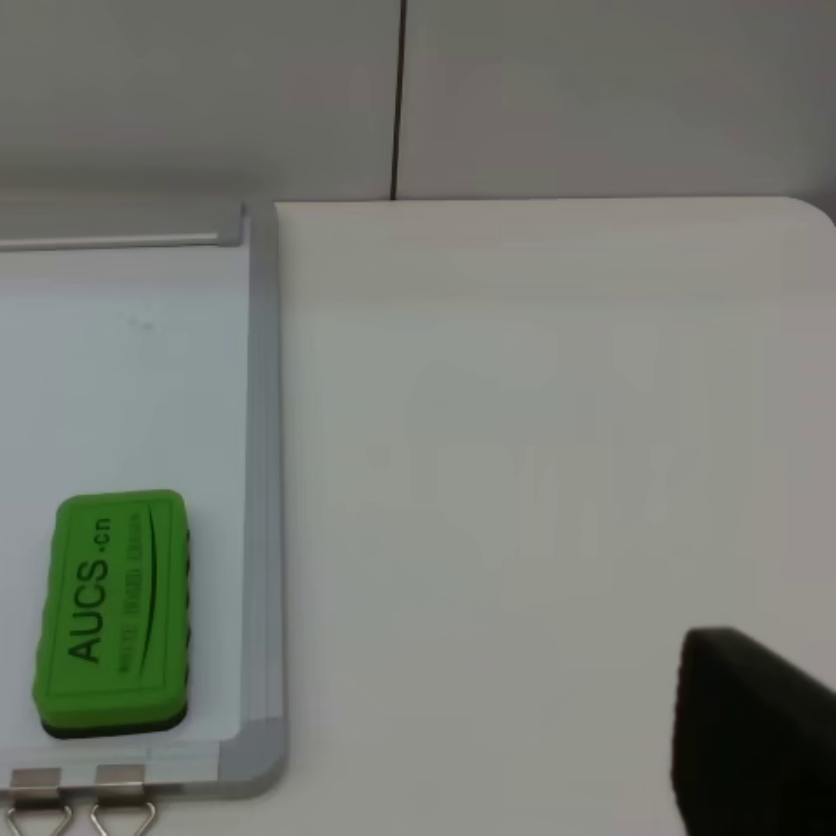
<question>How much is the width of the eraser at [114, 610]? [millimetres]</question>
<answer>approximately 58 mm</answer>
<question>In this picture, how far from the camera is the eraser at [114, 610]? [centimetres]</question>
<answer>approximately 42.4 cm</answer>
